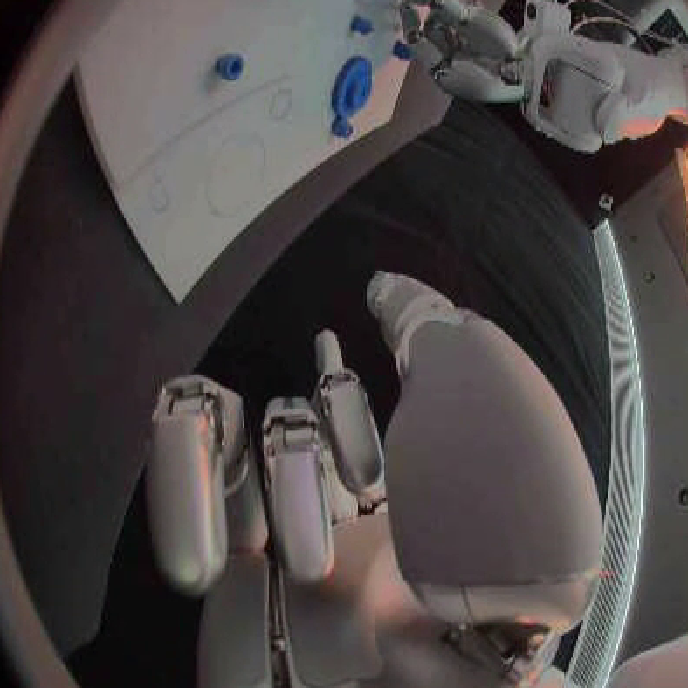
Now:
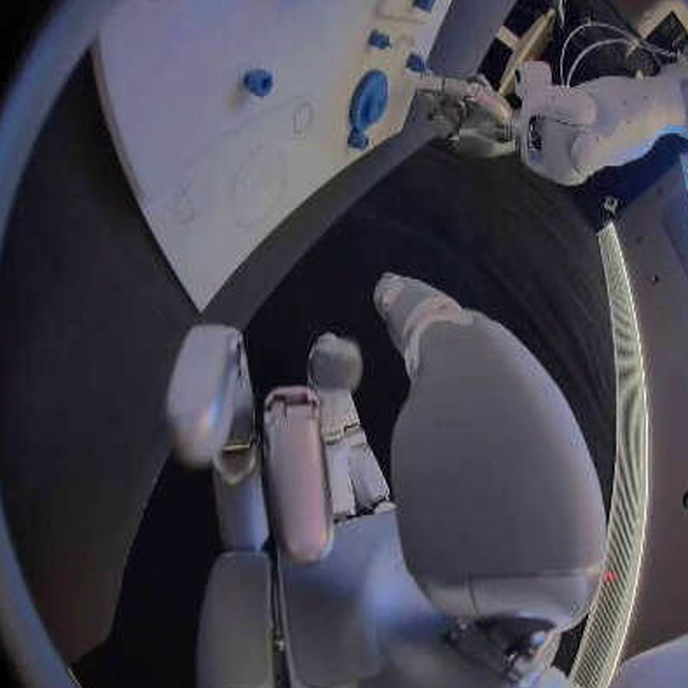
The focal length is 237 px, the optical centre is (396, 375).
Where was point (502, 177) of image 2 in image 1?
[496, 174]
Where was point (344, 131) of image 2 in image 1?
[327, 118]
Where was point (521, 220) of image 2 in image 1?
[515, 218]
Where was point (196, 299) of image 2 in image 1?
[174, 291]
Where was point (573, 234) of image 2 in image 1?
[568, 233]
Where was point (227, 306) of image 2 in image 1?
[207, 299]
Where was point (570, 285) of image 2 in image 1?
[564, 283]
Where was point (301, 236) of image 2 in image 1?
[284, 228]
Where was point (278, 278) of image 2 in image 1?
[261, 271]
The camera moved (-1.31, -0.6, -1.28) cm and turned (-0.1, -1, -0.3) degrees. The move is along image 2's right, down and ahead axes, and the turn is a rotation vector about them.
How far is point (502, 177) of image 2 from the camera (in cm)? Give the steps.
Same point in image 1: (496, 174)
Lens distortion: too large to triangulate
Depth ≈ 121.2 cm
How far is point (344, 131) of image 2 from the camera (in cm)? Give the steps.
Same point in image 1: (327, 118)
Lens distortion: too large to triangulate
Depth ≈ 21.5 cm
